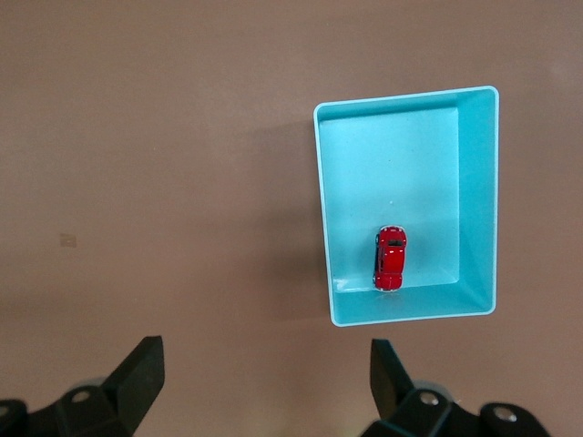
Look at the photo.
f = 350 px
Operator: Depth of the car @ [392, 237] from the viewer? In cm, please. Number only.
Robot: 57.0
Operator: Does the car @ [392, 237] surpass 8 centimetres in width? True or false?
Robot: False.
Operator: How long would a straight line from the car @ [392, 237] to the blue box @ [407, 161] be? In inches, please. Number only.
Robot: 5.0
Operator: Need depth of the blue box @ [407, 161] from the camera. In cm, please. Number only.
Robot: 57.4
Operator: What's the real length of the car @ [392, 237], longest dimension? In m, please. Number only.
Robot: 0.110
